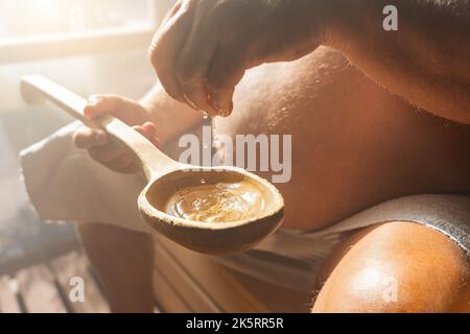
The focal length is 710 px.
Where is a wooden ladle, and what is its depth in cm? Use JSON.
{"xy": [171, 182], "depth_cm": 71.5}
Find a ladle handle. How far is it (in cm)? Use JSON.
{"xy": [107, 123], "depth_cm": 83.0}
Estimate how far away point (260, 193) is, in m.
0.68
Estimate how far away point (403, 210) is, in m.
0.68
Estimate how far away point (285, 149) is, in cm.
76.8
